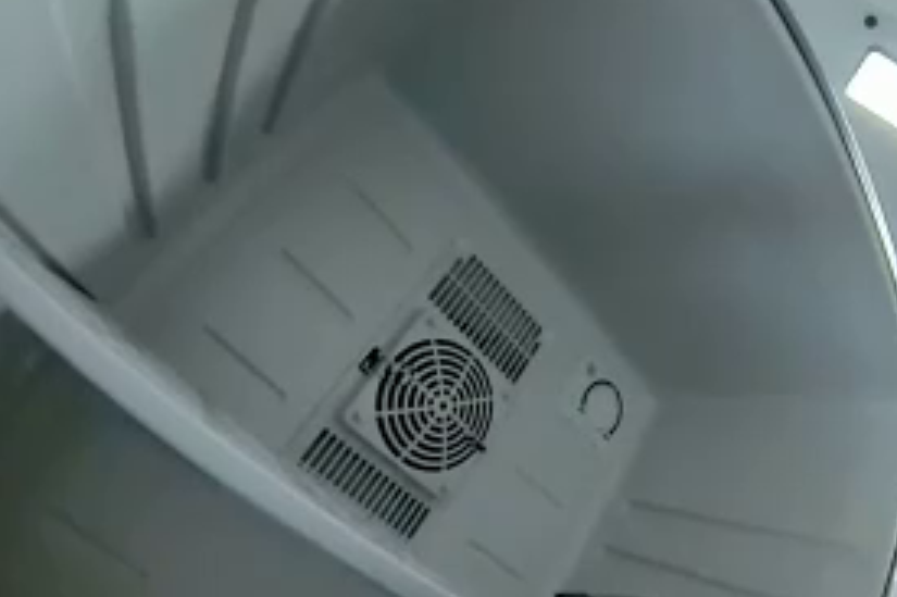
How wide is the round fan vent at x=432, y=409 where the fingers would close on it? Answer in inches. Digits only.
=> 2.9
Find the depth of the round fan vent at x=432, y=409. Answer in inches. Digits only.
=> 11.3
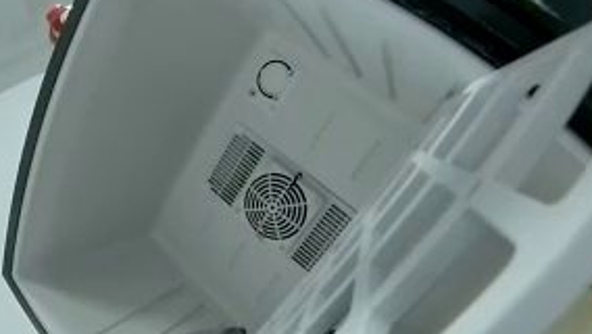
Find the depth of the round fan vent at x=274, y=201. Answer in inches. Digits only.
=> 14.5
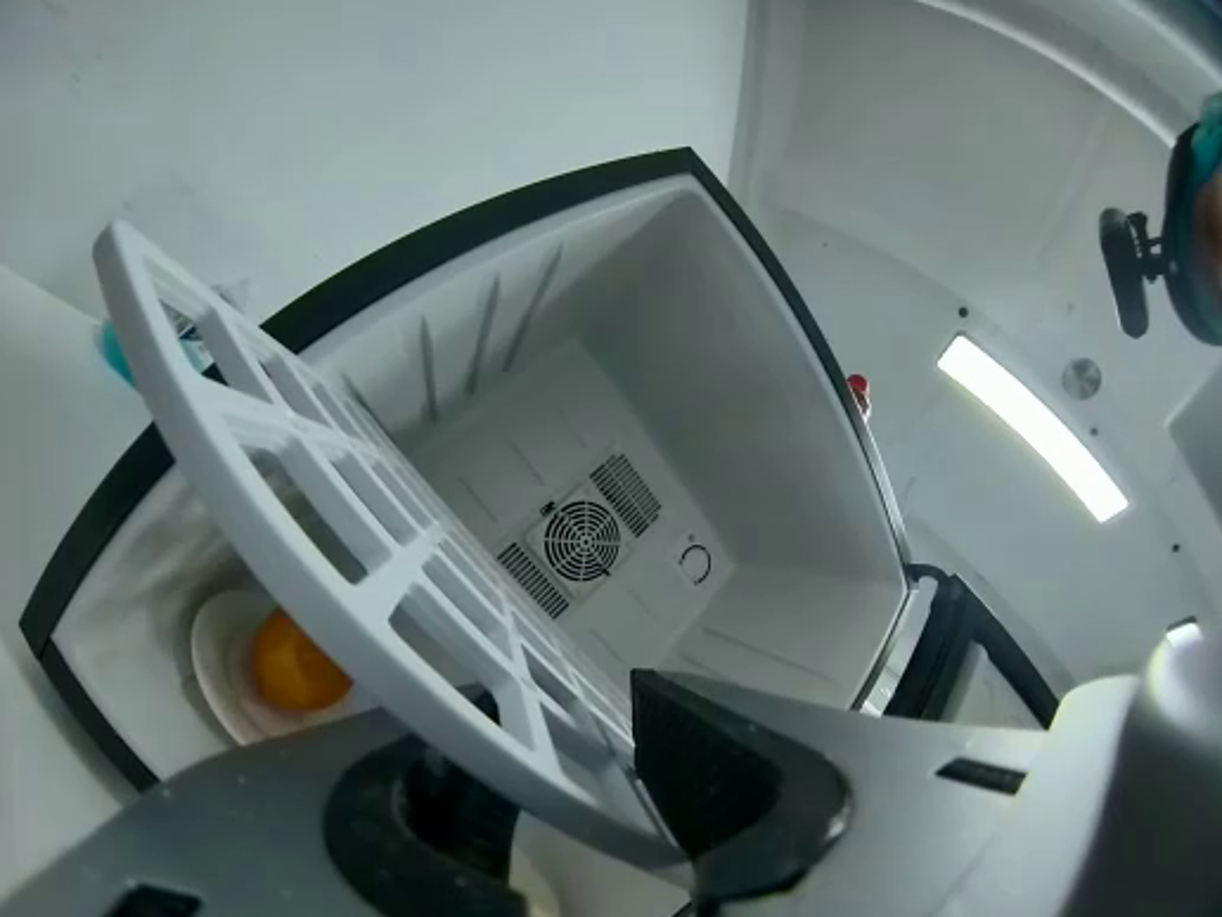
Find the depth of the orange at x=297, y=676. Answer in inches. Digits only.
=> 6.0
